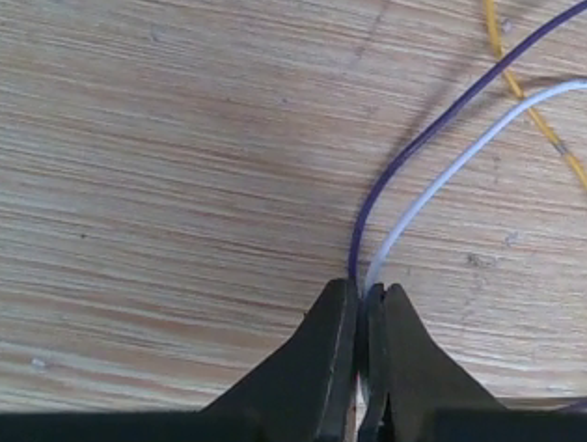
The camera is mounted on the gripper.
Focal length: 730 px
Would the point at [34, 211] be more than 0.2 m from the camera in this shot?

No

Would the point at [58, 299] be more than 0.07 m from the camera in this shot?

Yes

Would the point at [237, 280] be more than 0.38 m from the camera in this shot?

No

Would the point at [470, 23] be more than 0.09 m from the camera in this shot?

Yes

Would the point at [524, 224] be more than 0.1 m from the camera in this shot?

Yes

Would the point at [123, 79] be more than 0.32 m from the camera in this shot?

No

